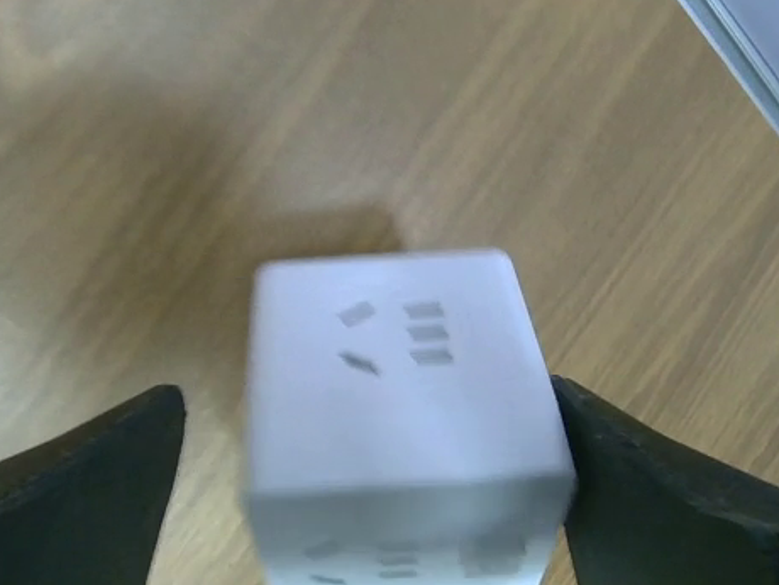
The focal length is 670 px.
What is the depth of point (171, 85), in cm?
15.9
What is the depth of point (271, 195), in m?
0.174
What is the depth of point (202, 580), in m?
0.194
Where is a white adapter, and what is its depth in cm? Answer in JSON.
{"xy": [410, 480], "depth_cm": 11.2}
